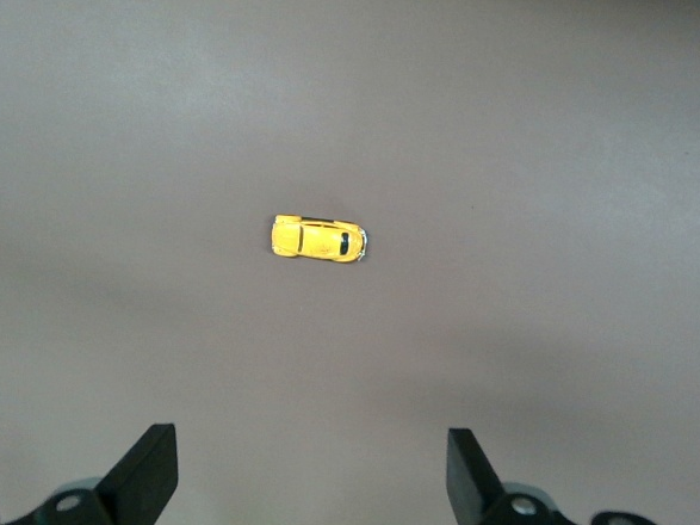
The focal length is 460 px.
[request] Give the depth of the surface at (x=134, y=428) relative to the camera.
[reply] Around 61.0 cm.
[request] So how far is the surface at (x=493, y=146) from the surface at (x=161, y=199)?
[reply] Around 39.7 cm.
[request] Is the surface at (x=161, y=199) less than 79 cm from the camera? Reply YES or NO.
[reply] YES.
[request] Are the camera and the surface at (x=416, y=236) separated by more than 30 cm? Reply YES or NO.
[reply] YES.
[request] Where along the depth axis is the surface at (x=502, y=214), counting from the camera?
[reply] Around 54.1 cm.
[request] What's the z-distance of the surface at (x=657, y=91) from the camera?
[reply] Around 51.1 cm.
